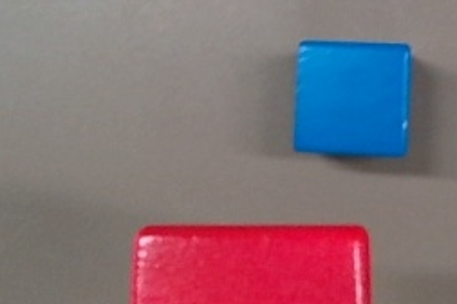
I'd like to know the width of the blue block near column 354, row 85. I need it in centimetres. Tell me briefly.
About 5.0 centimetres.
